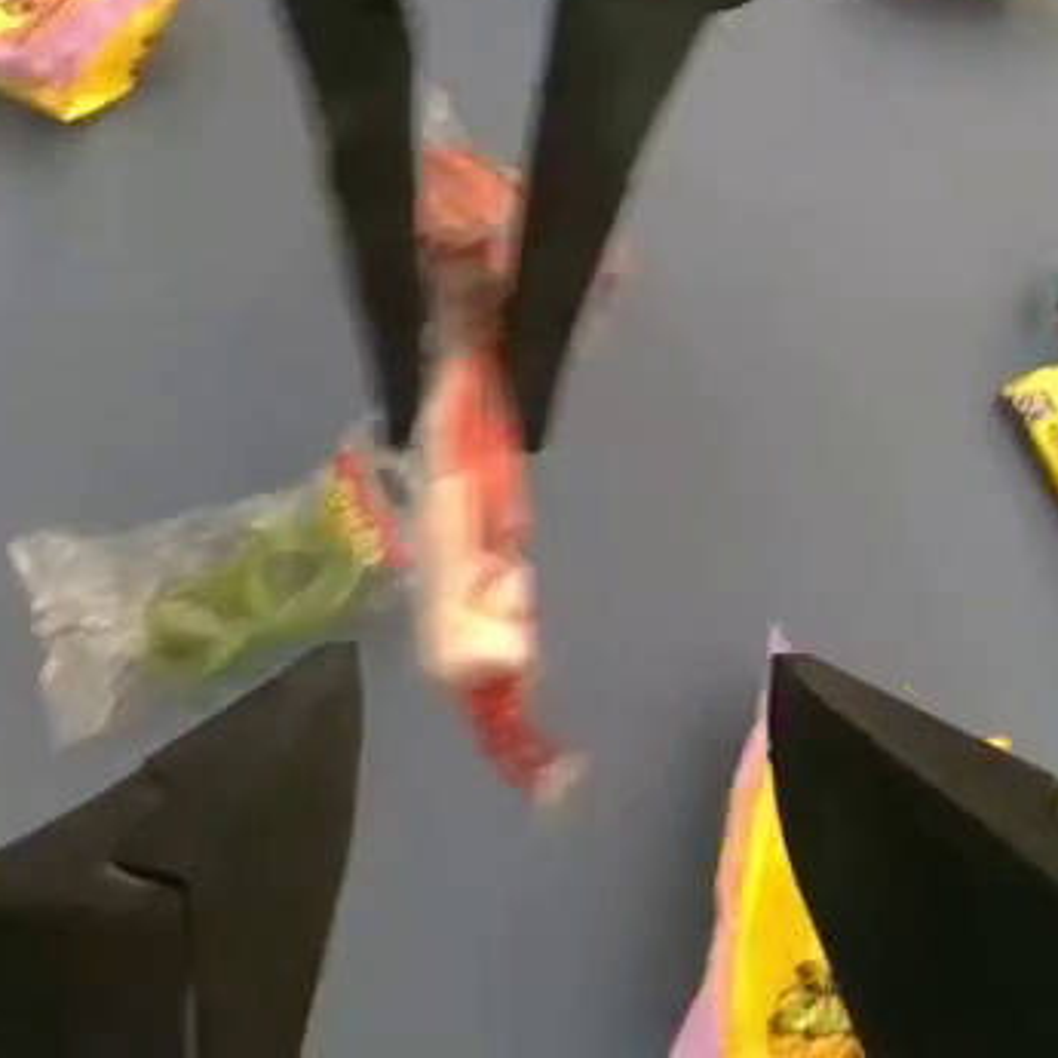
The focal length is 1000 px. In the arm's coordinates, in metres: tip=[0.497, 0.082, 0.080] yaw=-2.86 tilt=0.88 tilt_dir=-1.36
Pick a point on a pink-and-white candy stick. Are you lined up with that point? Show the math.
Pink-and-white candy stick: at (470, 522)
Spot straight below the gripper: (501, 834)
Offset right in the picture ≈ -0.012 m
Offset up in the picture ≈ 0.015 m
Picture right, in the arm's axes = (cos(yaw), sin(yaw)) = (cos(-2.86), sin(-2.86)) = (-0.961, -0.278)
Picture up, in the arm's axes = (-sin(yaw), cos(yaw)) = (0.278, -0.961)
Move = offset right × picture right + offset up × picture up = -0.012 × (-0.961, -0.278) + 0.015 × (0.278, -0.961) = (0.016, -0.011) m
Target = tip + move = (0.497, 0.082) + (0.016, -0.011) = (0.513, 0.071) m
Length of the move = √(0.016² + (-0.011)²) = 0.019 m
Lined up (within 0.02 m)? 0.019 < 0.02, so yes
